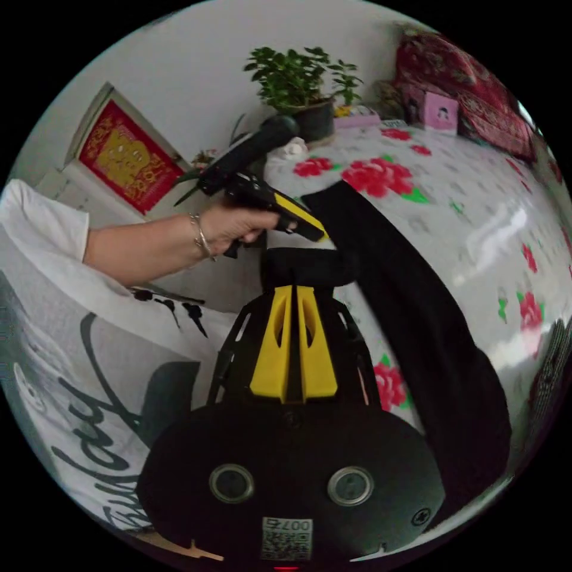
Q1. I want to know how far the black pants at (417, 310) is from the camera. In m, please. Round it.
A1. That's 0.23 m.

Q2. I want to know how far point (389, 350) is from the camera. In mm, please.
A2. 233 mm or so.

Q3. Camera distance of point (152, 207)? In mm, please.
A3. Somewhere near 1314 mm.

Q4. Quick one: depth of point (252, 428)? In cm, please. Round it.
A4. It's 4 cm away.

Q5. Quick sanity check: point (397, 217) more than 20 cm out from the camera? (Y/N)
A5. Y

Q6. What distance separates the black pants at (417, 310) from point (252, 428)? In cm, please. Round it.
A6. Estimated: 30 cm.

